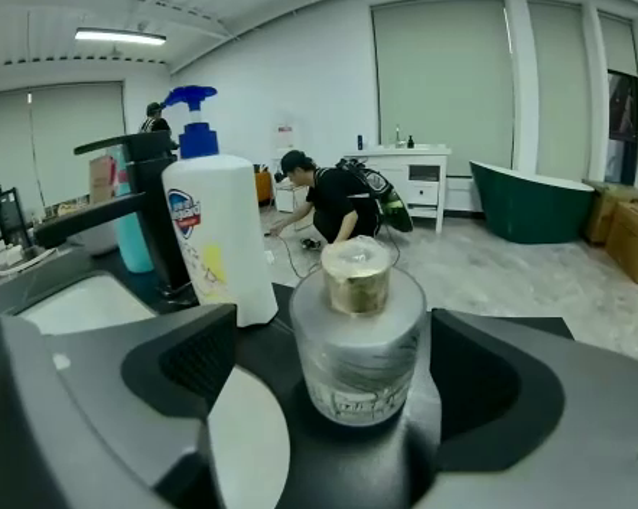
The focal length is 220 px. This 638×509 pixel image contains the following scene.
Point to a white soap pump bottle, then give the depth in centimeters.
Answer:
(214, 242), 15.7 centimeters

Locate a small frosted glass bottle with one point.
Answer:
(360, 335)

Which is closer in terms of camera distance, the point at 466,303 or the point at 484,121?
the point at 466,303

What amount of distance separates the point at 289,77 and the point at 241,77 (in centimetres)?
92.6

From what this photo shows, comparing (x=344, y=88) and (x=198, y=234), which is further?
(x=344, y=88)

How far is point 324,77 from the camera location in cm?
213.5

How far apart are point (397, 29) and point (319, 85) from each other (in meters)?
1.19

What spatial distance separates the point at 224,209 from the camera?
147 millimetres

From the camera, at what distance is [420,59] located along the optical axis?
1644mm

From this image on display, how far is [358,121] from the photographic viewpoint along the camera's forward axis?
2246 millimetres

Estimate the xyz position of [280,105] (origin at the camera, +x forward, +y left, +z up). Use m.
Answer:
(2.552, 0.569, 2.030)

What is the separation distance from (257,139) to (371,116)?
177.2 centimetres

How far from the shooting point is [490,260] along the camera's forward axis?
1.42 meters

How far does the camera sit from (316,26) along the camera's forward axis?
182.8 cm

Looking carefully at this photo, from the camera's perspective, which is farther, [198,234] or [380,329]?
[198,234]

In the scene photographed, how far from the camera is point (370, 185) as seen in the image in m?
1.46

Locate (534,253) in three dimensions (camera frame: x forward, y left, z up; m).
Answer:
(1.348, -1.771, -0.081)

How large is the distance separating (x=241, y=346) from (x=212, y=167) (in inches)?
5.80

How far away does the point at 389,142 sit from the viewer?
2258 mm
